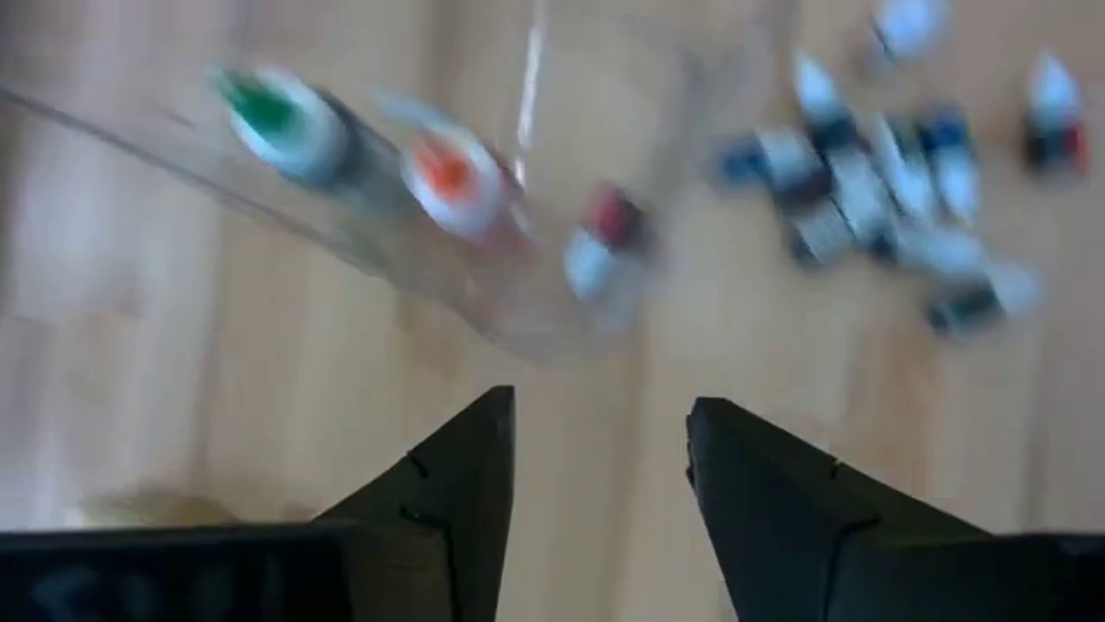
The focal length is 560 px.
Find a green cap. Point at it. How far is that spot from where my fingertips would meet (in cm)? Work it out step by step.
Where the fingertips would meet: pixel (609, 414), depth ~ 11.0 cm
Green cap: pixel (259, 102), depth ~ 16.7 cm
Forward = object depth - fingertip depth = 16.7 - 11.0 = 5.7 cm
Right of the fingertips ~ -10.0 cm
Down from the fingertips ~ -8.3 cm
Distance = sqrt(forward**2 + right**2 + down**2) = sqrt(5.7**2 + (-10.0)**2 + (-8.3)**2) = 14.2 cm
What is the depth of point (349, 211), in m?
0.274
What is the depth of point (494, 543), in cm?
8.6
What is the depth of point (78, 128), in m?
0.281
